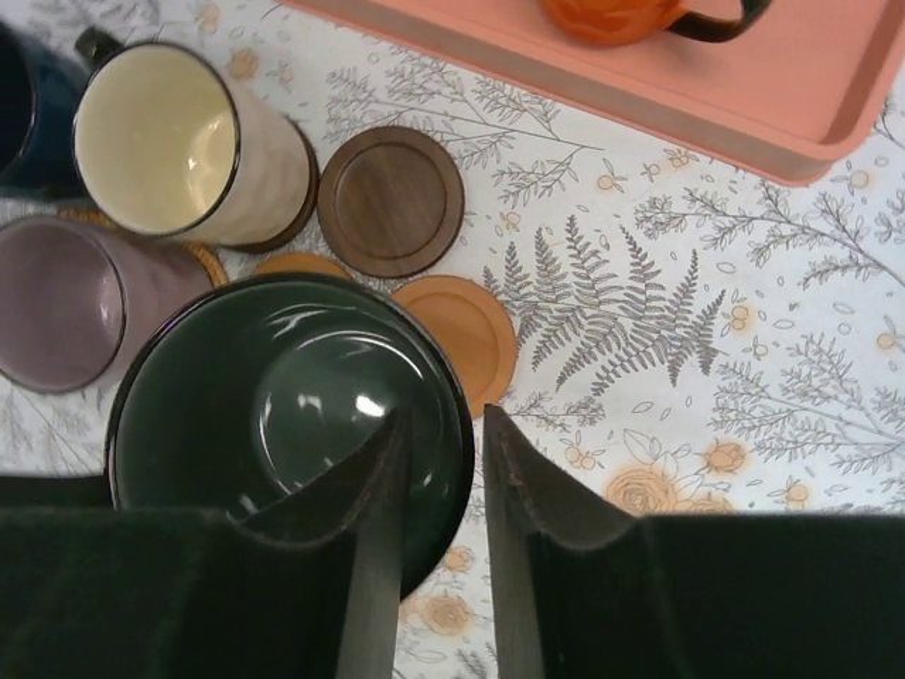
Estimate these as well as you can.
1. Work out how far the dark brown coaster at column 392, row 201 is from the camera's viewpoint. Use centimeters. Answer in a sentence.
The dark brown coaster at column 392, row 201 appears at a camera distance of 33.0 centimeters.
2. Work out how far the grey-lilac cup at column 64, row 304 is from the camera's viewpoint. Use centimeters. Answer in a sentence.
The grey-lilac cup at column 64, row 304 appears at a camera distance of 32.5 centimeters.
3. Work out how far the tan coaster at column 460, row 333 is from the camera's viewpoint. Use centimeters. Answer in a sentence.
The tan coaster at column 460, row 333 appears at a camera distance of 33.1 centimeters.
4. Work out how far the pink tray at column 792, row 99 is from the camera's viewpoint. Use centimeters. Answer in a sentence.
The pink tray at column 792, row 99 appears at a camera distance of 28.5 centimeters.
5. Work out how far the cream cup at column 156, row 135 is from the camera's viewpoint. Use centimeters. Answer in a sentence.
The cream cup at column 156, row 135 appears at a camera distance of 30.4 centimeters.
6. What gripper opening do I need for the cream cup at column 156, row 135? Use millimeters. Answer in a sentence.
For the cream cup at column 156, row 135, the width is 85 millimeters.
